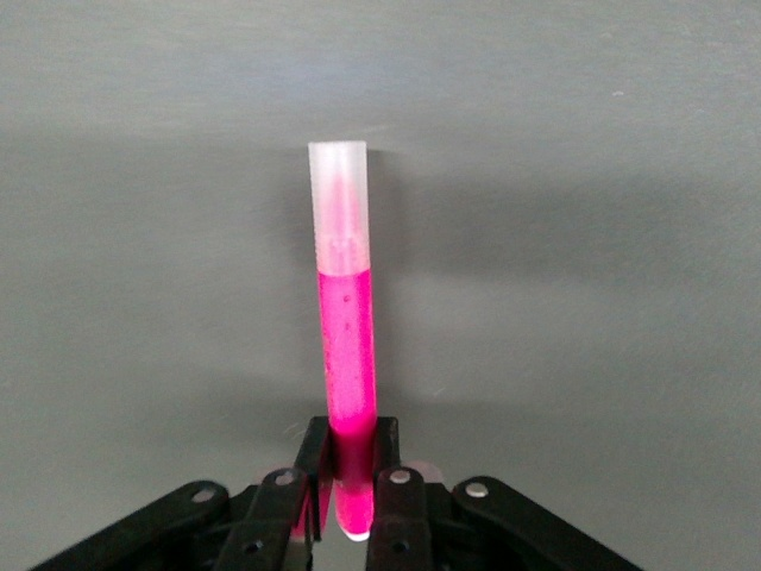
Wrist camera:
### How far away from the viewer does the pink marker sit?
4.7 in.

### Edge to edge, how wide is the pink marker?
0.6 in.

